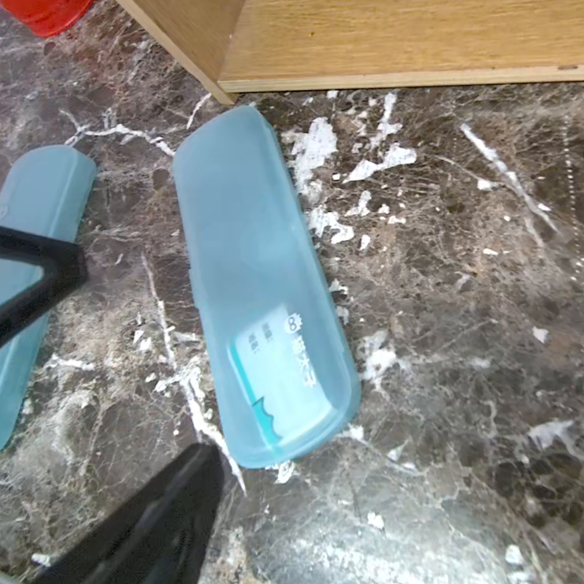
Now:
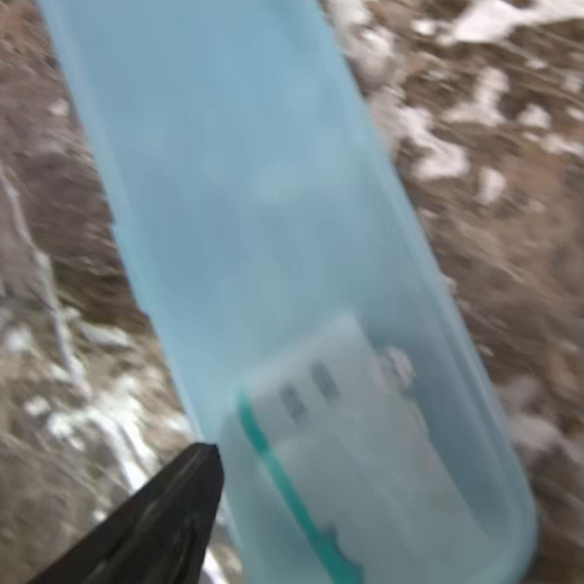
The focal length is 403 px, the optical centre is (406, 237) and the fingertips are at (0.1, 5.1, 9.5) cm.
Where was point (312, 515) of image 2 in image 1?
[254, 393]
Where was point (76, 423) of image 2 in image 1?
[168, 384]
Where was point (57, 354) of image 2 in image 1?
[162, 350]
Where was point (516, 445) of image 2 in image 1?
[375, 365]
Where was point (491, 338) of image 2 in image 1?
[364, 313]
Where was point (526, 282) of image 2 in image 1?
[380, 284]
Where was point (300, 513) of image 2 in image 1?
[249, 392]
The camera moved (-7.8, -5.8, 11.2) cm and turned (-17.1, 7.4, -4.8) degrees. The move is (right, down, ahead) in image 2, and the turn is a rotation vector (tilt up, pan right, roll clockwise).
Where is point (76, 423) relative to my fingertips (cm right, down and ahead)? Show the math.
Match in image 1: (168, 384)
Lens distortion: small
Without the rotation = (168, 384) rotated by (17.1, -7.4, 4.8) degrees = (101, 242)
Shift in y = 242 - 423 = -181 px
Pixels from centre = 242 - 237 = 5 px
Depth = (focal length * move down - pixels from centre * move ahead) / shift = (403 * (-5.8) - 5 * 11.2) / (-181) = (-2337.4 - 56) / (-181) = -2393.4 / (-181) = 13.2 cm
Right of the camera ~ -10.8 cm
Down from the camera ~ 5.8 cm
From the fingertips = (right, down, depth) - fingertips = (-10.8, 5.8, 13.2) - (0.1, 5.1, 9.5) = (-10.9, 0.7, 3.7) cm
Is that point where the fingertips would close? no
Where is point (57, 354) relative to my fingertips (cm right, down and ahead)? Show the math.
Match in image 1: (162, 350)
Lens distortion: small
Without the rotation = (162, 350) rotated by (17.1, -7.4, 4.8) degrees = (90, 207)
Shift in y = 207 - 354 = -147 px
Pixels from centre = 207 - 237 = -30 px
Depth = (focal length * move down - pixels from centre * move ahead) / shift = (403 * (-5.8) - (-30) * 11.2) / (-147) = (-2337.4 - (-336)) / (-147) = -2001.4 / (-147) = 13.6 cm
Right of the camera ~ -11.9 cm
Down from the camera ~ 3.7 cm
From the fingertips = (right, down, depth) - fingertips = (-11.9, 3.7, 13.6) - (0.1, 5.1, 9.5) = (-12.0, -1.4, 4.1) cm
Is that point where the fingertips would close? no
